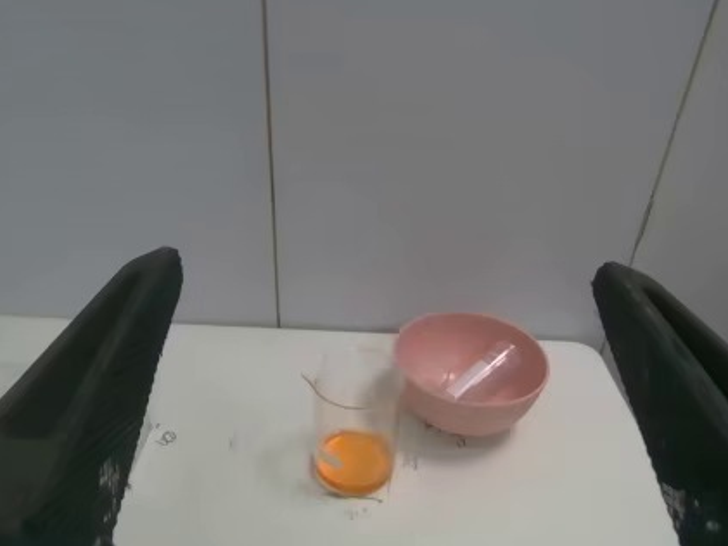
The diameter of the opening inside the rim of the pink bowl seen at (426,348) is 5.6 in.
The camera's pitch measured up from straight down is 60°.
